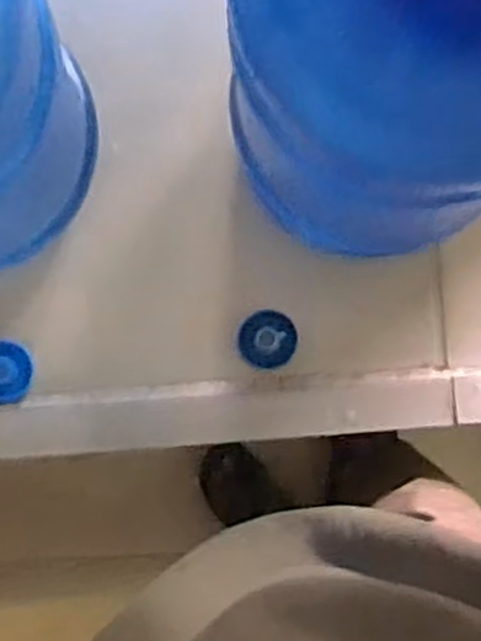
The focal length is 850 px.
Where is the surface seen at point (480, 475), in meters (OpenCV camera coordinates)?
(0.436, 0.282, 1.524)

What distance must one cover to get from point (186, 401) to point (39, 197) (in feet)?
0.73

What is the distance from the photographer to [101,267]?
82.9cm

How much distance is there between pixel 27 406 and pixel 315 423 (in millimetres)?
272

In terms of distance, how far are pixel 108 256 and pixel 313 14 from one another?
1.327 feet

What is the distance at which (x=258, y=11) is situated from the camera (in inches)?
19.18

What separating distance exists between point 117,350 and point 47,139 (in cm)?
23.4

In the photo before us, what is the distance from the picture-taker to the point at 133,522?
1.50m

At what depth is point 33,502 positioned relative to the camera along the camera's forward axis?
57.04 inches

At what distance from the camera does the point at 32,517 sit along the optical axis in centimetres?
144.5

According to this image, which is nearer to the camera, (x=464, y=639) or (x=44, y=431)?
(x=464, y=639)

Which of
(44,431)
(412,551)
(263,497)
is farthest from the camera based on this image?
(263,497)

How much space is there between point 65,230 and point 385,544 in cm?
47.0

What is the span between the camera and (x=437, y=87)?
500 millimetres

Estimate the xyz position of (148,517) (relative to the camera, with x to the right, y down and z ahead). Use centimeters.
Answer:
(-16.3, 34.9, 150.1)

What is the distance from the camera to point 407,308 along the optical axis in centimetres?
82.9

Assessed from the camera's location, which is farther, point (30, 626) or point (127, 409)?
point (30, 626)

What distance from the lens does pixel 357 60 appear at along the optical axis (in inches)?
19.51

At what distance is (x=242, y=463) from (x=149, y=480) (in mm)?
228

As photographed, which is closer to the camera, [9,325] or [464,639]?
[464,639]

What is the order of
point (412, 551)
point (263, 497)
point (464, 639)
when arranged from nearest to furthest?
point (464, 639) → point (412, 551) → point (263, 497)

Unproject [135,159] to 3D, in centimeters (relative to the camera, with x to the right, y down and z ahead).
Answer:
(-10.1, -15.5, 82.6)

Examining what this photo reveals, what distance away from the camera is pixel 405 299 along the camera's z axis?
82.9cm
